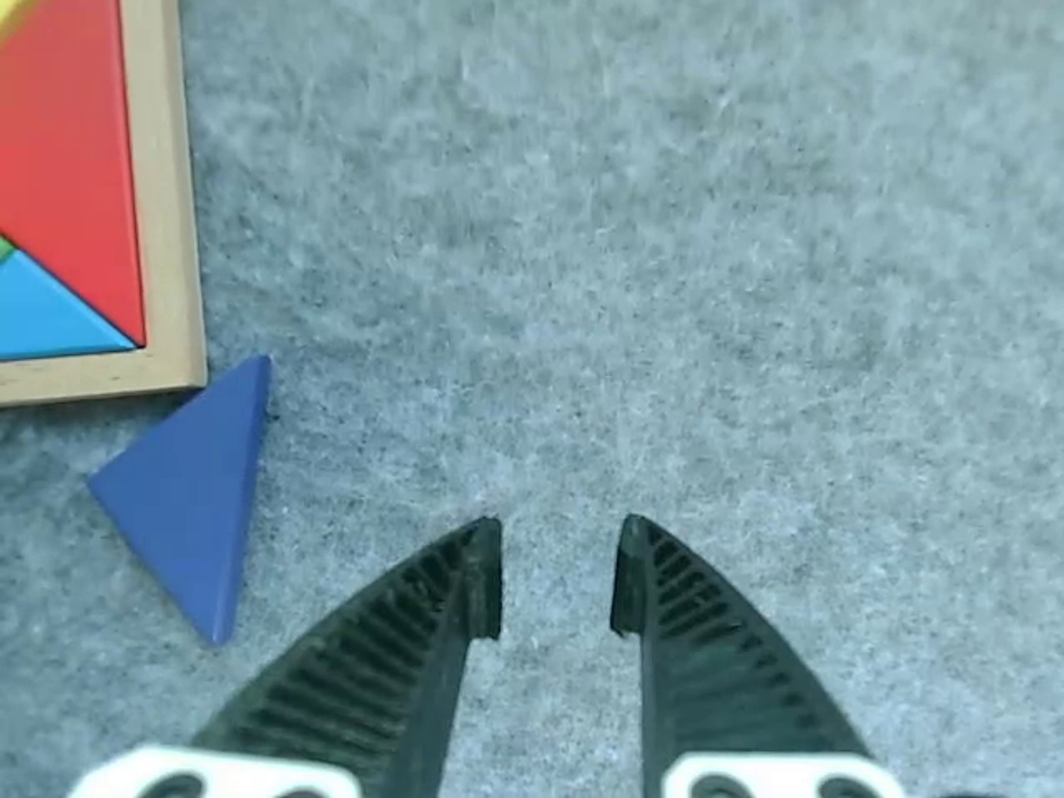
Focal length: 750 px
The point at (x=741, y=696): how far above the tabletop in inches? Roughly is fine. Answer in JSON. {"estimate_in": 4}
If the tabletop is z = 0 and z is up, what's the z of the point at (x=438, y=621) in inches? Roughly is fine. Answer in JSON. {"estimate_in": 3}
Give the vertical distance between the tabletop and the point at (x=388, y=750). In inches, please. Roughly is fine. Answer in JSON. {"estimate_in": 4}
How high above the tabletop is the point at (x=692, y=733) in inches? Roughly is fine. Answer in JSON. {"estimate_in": 4}
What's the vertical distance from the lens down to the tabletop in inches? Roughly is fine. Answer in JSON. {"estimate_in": 7}
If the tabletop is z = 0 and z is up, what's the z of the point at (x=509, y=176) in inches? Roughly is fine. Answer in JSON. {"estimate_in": 0}
